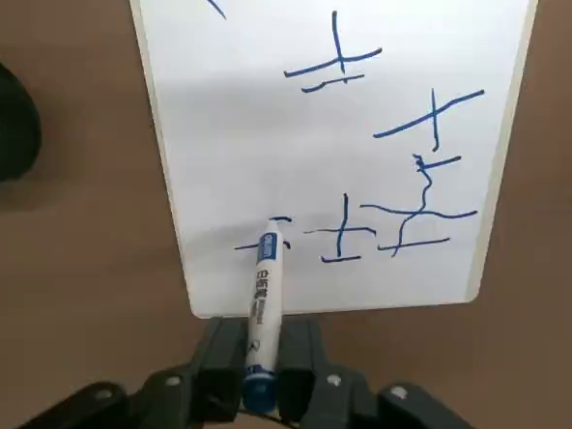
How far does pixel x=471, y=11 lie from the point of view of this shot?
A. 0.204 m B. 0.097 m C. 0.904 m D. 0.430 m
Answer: A
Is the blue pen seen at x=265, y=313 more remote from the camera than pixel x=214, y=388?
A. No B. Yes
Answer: B
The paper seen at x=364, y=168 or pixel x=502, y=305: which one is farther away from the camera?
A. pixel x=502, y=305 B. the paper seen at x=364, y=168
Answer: A
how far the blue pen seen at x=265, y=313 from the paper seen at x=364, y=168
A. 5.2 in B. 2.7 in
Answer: A
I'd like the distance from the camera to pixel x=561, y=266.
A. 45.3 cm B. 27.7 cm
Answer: B
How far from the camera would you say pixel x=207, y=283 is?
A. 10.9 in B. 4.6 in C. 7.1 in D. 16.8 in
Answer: A
